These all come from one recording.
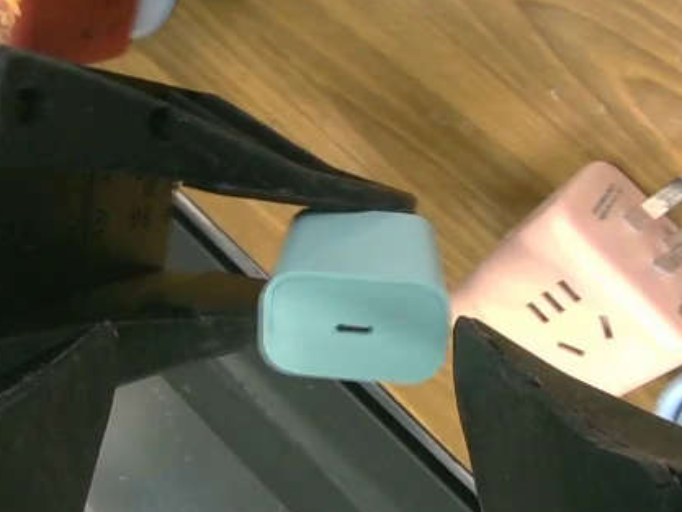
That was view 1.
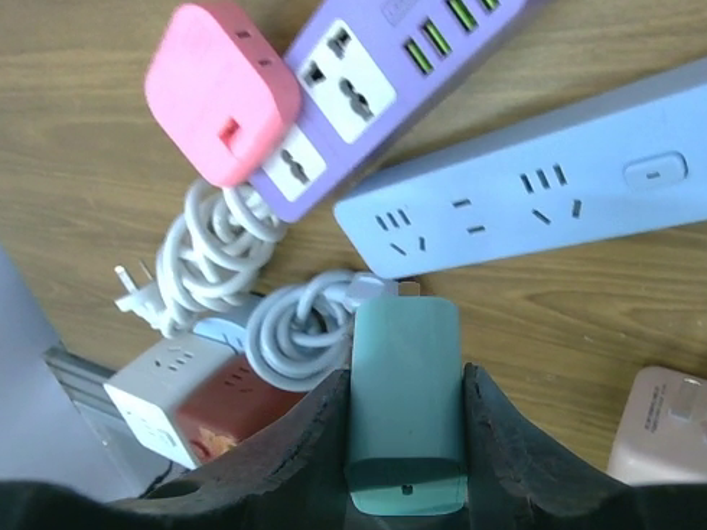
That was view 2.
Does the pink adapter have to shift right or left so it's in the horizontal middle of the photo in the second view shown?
right
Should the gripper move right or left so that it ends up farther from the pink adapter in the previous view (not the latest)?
left
